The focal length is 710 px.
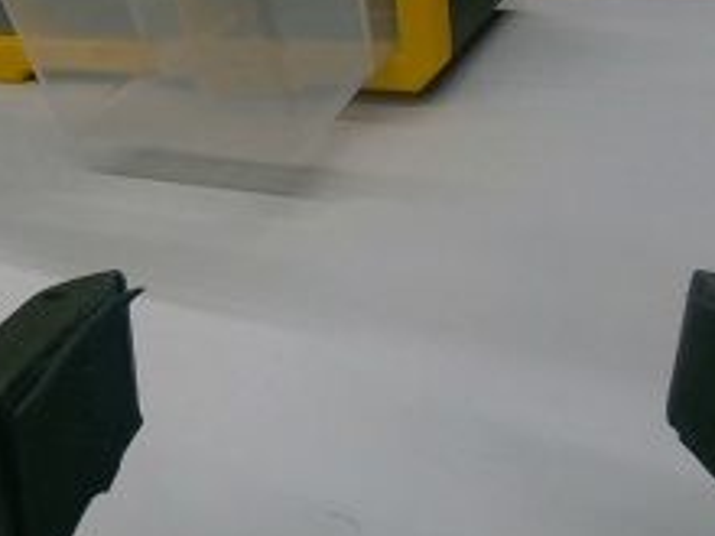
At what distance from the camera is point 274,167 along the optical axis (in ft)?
0.95

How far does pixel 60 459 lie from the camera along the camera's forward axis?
75 millimetres

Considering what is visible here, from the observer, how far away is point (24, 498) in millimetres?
68

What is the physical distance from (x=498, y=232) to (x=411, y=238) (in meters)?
0.03

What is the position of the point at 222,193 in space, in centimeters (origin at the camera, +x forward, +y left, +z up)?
(27.8, 5.3, 2.9)

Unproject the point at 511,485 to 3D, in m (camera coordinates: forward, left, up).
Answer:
(0.154, -0.034, -0.048)

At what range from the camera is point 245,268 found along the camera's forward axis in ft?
0.77

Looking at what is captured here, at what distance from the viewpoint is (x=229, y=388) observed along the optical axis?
189 mm

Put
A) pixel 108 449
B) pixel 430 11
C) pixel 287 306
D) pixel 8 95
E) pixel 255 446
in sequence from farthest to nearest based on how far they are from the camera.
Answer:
pixel 8 95 → pixel 430 11 → pixel 287 306 → pixel 255 446 → pixel 108 449

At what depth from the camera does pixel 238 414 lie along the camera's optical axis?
0.593 ft

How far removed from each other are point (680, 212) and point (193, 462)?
172 millimetres

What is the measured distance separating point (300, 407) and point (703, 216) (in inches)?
5.70

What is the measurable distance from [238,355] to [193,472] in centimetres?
4.1

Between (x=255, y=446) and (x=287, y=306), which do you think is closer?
(x=255, y=446)

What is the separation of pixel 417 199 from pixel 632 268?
0.08 meters

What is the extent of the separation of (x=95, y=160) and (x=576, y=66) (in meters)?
0.23

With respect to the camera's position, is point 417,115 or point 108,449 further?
point 417,115

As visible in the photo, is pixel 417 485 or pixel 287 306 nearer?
pixel 417 485

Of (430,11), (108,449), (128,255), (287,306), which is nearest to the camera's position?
(108,449)

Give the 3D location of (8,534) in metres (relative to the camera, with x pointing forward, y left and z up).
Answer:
(0.067, 0.034, -0.026)

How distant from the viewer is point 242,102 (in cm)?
24.6

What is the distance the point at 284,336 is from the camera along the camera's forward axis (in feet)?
0.67

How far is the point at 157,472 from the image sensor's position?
16.8cm
